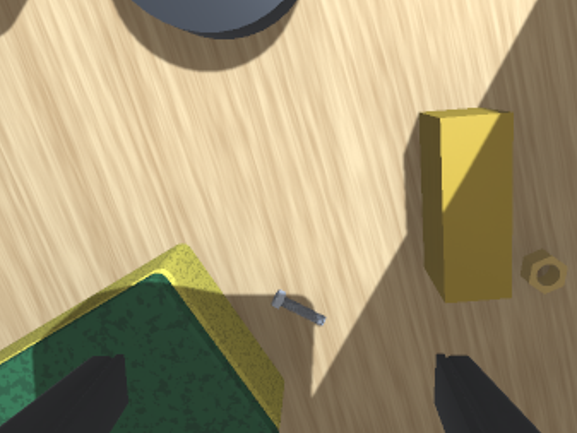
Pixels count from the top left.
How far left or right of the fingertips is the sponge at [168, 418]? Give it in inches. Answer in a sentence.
To line the gripper up with the sponge at [168, 418], it needs to move 1.5 inches left.
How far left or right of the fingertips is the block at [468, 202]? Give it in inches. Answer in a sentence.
To line the gripper up with the block at [468, 202], it needs to move 2.1 inches right.
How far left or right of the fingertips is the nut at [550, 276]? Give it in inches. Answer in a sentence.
To line the gripper up with the nut at [550, 276], it needs to move 3.7 inches right.
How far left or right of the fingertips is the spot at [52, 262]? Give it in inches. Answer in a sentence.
To line the gripper up with the spot at [52, 262], it needs to move 3.5 inches left.
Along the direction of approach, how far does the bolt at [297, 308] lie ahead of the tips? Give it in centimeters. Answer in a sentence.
The forward offset of the bolt at [297, 308] from the gripper's fingertips along the gripper's pointing direction is 5.0 centimeters.
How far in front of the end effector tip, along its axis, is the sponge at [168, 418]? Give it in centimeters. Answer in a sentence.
The sponge at [168, 418] lies ahead of the gripper tips, along the gripper axis, by 2.4 centimeters.
